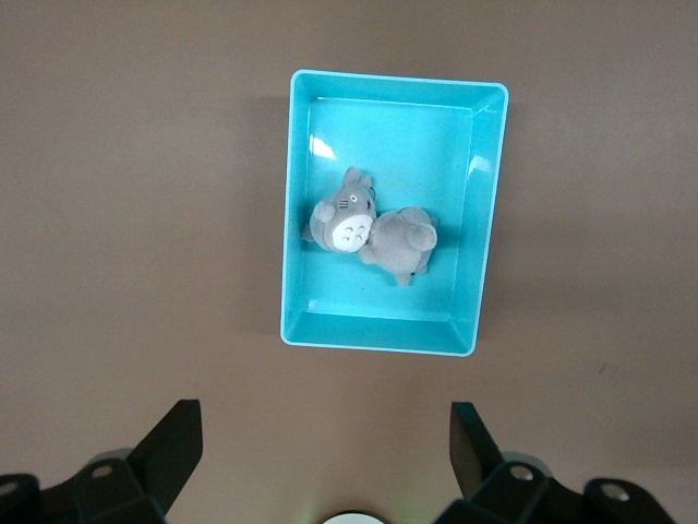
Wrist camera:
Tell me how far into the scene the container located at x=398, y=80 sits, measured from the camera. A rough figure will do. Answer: Around 47 centimeters.
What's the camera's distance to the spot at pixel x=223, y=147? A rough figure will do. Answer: Roughly 57 centimeters from the viewpoint.
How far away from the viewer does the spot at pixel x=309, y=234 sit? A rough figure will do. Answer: Around 58 centimeters.
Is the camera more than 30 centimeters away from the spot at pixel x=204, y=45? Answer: yes
